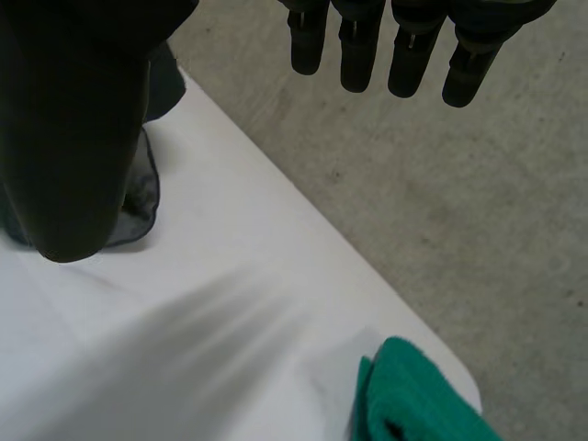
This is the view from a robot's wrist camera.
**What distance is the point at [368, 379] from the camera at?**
The depth is 14.6 inches.

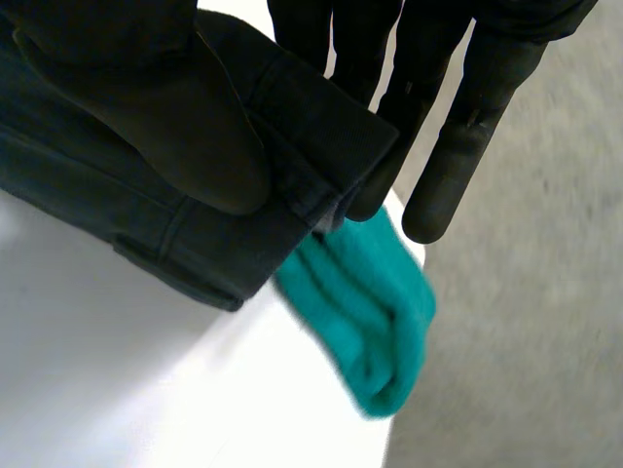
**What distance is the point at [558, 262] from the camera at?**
The depth is 24.6 inches.

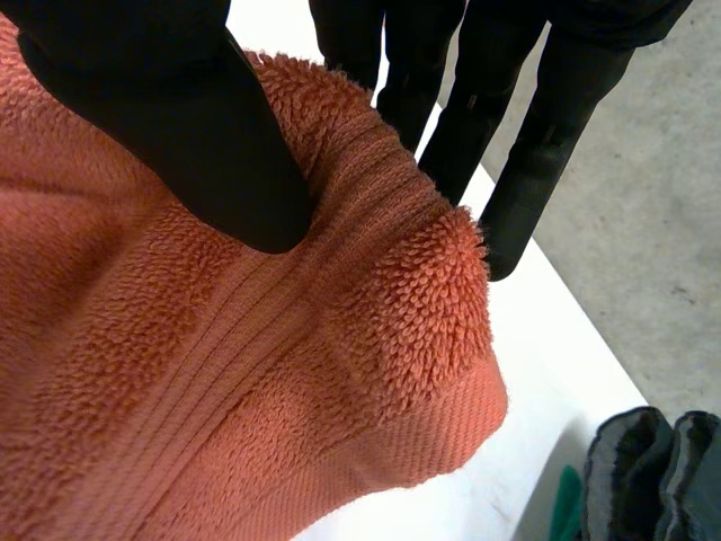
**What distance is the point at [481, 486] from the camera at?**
The depth is 11.2 inches.

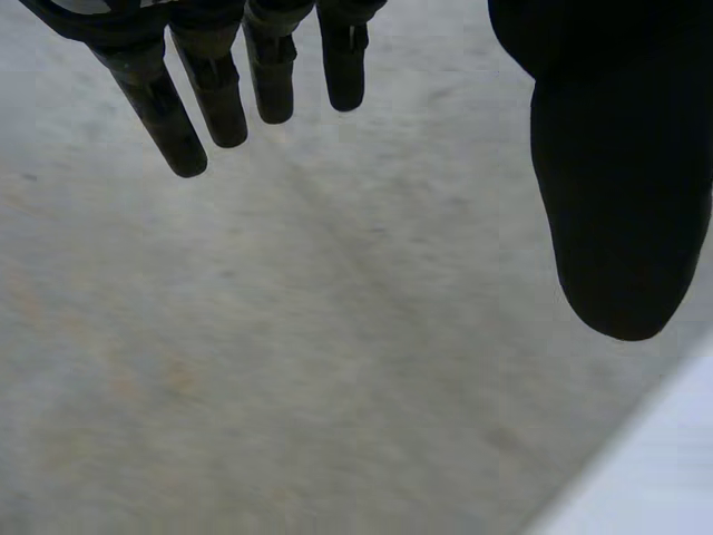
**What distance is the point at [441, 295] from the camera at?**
The depth is 24.2 inches.

